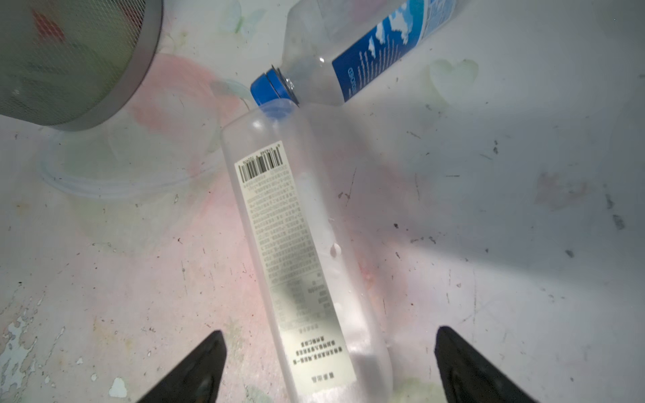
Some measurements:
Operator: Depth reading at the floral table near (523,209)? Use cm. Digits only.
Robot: 15.3
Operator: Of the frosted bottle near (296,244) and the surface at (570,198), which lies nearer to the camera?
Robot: frosted bottle near (296,244)
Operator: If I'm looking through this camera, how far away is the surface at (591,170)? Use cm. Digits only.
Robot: 14.7
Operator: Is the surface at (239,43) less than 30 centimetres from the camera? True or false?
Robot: true
